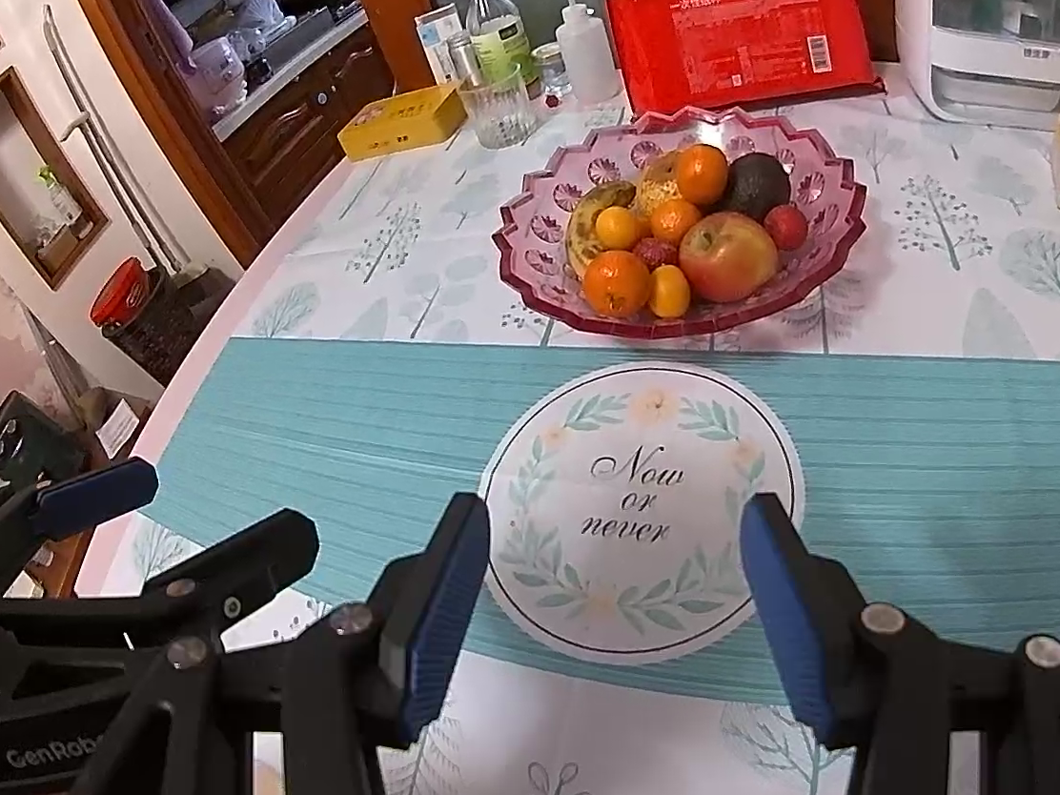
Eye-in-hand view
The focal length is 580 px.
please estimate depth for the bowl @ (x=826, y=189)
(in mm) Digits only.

417

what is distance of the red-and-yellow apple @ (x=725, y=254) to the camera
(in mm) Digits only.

382

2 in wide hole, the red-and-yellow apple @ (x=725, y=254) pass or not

no

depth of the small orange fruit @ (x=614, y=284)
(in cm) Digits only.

38.1

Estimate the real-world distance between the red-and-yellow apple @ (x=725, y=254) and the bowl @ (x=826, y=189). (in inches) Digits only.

4.5

